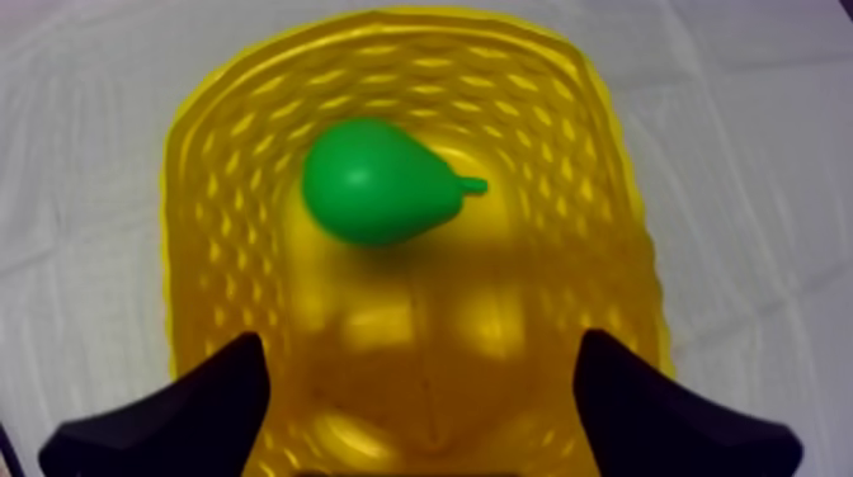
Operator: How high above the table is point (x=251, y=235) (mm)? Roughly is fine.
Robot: 37 mm
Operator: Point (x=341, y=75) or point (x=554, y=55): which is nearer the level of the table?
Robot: point (x=341, y=75)
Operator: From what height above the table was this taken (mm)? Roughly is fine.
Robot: 265 mm
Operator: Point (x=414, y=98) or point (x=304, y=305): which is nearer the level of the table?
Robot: point (x=304, y=305)
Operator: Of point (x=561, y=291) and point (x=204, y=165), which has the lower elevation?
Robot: point (x=561, y=291)
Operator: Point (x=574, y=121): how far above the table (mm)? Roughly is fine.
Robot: 73 mm
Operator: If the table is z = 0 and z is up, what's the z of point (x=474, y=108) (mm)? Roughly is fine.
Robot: 36 mm
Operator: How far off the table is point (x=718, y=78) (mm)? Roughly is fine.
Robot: 0 mm
